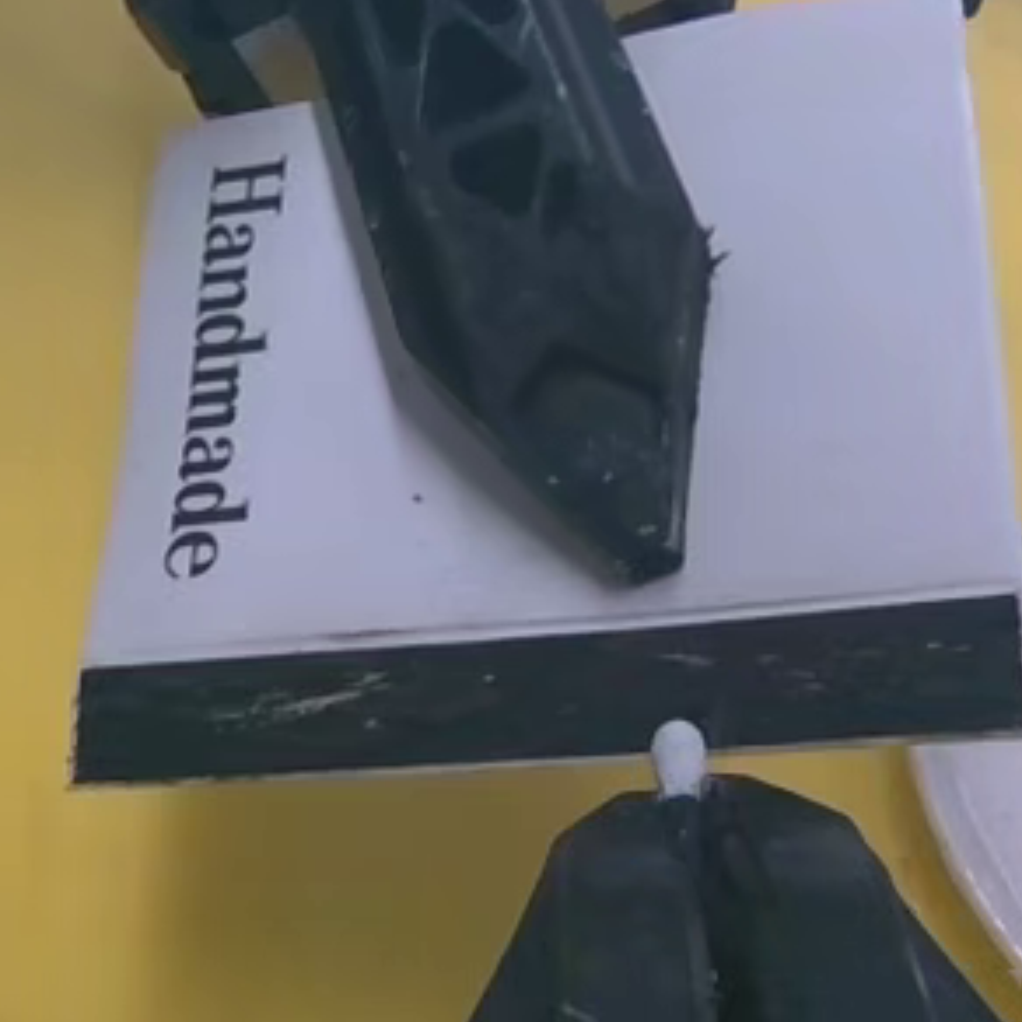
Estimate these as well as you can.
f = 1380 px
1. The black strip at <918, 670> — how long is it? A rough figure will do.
Probably 8 cm.
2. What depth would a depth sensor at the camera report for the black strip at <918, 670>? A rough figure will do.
11 cm, roughly.
